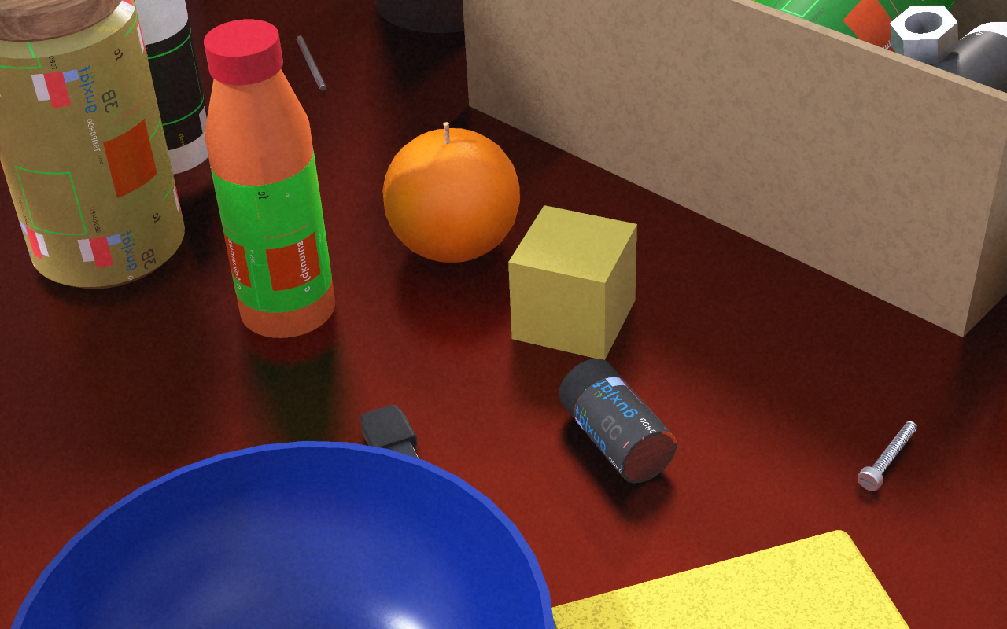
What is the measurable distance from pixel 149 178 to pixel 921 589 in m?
0.378

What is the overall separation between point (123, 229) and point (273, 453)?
0.193 metres

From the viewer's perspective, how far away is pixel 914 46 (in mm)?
661

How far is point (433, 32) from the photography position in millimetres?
871

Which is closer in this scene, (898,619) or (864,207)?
(898,619)

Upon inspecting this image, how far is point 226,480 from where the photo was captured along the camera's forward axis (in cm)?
52.9

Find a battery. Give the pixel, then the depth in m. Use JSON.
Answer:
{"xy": [617, 421], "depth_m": 0.581}

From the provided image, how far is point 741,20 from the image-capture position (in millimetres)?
643

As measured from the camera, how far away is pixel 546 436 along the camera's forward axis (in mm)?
610

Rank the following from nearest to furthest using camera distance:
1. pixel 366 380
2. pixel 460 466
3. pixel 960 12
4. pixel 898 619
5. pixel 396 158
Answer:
pixel 898 619
pixel 460 466
pixel 366 380
pixel 396 158
pixel 960 12

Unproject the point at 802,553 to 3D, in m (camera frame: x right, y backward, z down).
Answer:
(0.105, -0.518, 0.084)

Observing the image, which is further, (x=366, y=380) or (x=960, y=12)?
(x=960, y=12)

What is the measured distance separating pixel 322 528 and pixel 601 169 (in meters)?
0.291

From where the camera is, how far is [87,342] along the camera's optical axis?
0.667m

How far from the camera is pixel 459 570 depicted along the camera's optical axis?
0.518m

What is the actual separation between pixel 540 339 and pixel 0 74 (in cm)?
25.5

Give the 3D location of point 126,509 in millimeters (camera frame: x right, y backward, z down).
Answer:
(-131, -511, 68)

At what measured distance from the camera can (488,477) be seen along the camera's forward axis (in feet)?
1.947
